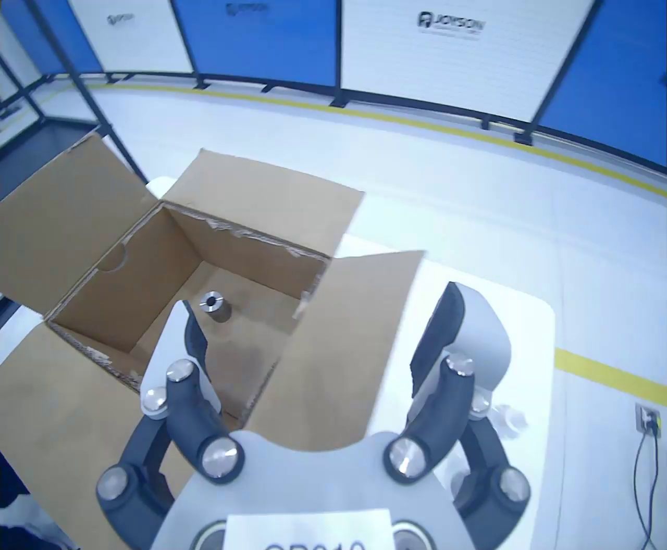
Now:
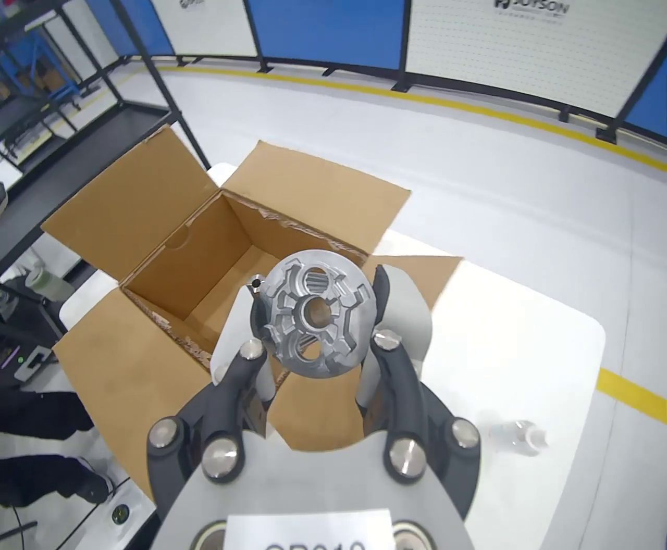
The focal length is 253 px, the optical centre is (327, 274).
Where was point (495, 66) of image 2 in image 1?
[423, 82]
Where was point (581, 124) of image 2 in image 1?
[500, 131]
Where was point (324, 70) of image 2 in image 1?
[262, 86]
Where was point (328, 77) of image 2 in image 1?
[267, 94]
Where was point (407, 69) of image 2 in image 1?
[343, 85]
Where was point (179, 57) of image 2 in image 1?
[108, 74]
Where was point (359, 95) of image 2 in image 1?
[301, 110]
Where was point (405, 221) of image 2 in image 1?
[357, 227]
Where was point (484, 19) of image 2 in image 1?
[410, 37]
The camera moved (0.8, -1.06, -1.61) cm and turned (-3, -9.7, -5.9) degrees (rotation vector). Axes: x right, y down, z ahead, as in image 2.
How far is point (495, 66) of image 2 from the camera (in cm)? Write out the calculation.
In image 1: (423, 82)
Lens distortion: too large to triangulate
Depth by eye ≈ 160.0 cm
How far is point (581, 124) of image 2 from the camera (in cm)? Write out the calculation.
In image 1: (500, 131)
Lens distortion: too large to triangulate
Depth by eye ≈ 159.7 cm
